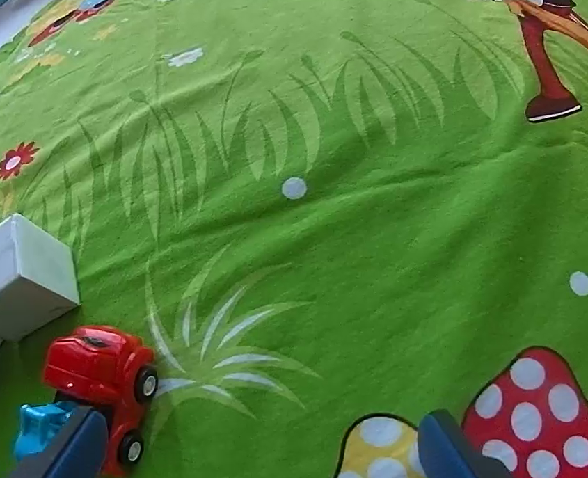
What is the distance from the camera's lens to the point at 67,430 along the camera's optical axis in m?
0.09

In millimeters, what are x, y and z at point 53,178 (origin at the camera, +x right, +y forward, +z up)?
(-134, 213, 38)

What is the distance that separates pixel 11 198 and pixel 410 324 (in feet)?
0.75

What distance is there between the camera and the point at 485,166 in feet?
0.54

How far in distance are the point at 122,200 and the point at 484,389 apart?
0.17m

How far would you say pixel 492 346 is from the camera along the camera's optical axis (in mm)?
133

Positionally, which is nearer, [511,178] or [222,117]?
[511,178]

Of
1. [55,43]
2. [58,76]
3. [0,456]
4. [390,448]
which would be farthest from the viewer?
[55,43]

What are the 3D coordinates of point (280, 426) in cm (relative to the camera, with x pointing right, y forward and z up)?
(-0.4, 13.5, -6.3)

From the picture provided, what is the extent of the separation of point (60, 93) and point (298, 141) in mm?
185

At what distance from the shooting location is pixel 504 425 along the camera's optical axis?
0.12 m

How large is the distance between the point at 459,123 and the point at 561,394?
0.12 metres

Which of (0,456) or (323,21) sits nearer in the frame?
(0,456)

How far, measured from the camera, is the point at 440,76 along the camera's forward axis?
0.19 m

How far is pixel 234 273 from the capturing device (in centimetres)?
16.3

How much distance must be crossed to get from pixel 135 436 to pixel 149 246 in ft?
0.26

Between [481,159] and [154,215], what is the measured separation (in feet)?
0.47

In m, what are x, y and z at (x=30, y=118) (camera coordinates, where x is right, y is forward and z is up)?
(-0.181, 0.251, 0.090)

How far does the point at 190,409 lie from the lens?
0.469 feet

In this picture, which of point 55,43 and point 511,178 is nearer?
point 511,178

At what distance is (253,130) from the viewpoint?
0.20 m

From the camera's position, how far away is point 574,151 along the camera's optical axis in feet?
0.53

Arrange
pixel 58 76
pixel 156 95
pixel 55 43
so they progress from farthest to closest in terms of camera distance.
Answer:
pixel 55 43
pixel 58 76
pixel 156 95
